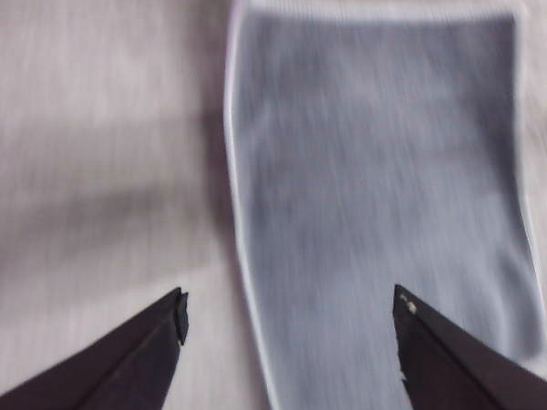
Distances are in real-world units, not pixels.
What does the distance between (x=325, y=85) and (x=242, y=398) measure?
0.171m

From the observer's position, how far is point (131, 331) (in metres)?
0.098

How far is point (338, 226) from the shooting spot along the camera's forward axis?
0.230m

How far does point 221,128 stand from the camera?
0.681ft

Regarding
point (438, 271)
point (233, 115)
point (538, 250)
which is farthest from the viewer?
point (538, 250)

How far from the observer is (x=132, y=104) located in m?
0.190

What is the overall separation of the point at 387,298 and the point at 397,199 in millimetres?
60

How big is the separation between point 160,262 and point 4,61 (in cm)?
10.3

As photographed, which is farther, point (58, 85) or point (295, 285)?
point (295, 285)

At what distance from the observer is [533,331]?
0.977ft

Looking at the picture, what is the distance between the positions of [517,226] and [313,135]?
0.182 m

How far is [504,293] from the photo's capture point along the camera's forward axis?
288 millimetres

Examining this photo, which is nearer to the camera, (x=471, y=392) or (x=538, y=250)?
(x=471, y=392)

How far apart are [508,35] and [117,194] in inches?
12.65

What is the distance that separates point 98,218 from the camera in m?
0.179

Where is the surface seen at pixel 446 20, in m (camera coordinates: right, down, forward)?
(0.124, -0.132, 0.293)

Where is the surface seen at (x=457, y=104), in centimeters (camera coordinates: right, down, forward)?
(13.0, -7.1, 28.8)

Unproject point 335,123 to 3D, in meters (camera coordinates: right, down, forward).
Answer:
(0.036, -0.047, 0.239)

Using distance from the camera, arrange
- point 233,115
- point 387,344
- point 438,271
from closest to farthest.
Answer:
1. point 233,115
2. point 387,344
3. point 438,271

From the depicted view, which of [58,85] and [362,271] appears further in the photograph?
[362,271]

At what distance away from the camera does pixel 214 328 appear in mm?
194

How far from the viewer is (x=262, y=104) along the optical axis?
219 mm

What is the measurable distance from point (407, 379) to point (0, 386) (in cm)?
14.6
